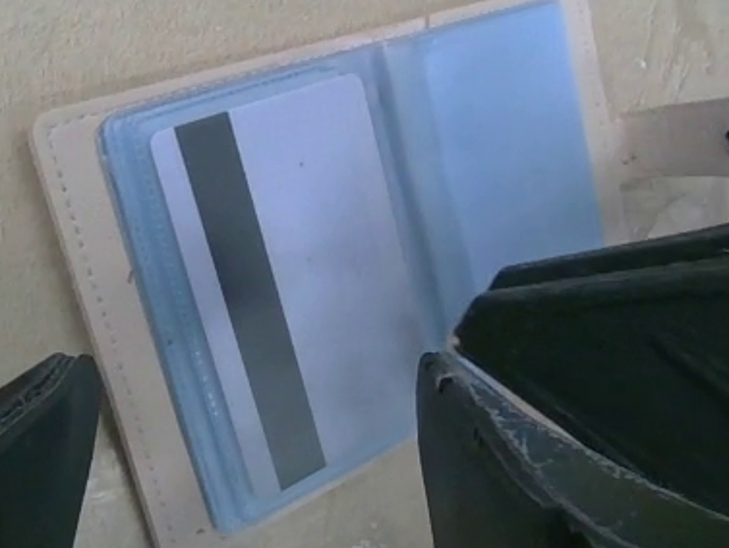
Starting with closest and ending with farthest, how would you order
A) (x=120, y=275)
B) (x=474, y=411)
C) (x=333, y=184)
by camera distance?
(x=474, y=411) < (x=120, y=275) < (x=333, y=184)

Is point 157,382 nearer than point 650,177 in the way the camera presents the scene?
Yes

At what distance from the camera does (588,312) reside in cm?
14.9

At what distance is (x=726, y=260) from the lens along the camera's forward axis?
0.470 ft

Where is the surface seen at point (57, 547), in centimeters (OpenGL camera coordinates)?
(-4.5, -4.0, -12.0)

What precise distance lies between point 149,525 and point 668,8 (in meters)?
0.214

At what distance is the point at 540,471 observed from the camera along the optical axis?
3.65 inches

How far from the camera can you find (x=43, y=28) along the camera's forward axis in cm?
15.9

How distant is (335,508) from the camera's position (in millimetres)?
212

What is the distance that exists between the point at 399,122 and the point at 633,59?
0.091 meters

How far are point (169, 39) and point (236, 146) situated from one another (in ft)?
0.090

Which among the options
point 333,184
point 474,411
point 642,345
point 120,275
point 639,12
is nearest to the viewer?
point 474,411

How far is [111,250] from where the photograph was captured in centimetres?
17.1

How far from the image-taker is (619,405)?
15.1 cm

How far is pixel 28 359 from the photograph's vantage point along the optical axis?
0.541 feet

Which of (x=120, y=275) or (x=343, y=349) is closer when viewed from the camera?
(x=120, y=275)

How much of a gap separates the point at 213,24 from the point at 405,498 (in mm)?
130

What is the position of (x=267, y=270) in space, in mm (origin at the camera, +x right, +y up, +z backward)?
(-23, 1, -192)

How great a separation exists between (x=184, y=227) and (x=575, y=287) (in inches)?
3.24

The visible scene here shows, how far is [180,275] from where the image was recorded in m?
0.180

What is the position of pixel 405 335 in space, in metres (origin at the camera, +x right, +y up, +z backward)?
(0.010, -0.016, -0.217)

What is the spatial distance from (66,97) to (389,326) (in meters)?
0.097

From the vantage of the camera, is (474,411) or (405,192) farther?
(405,192)
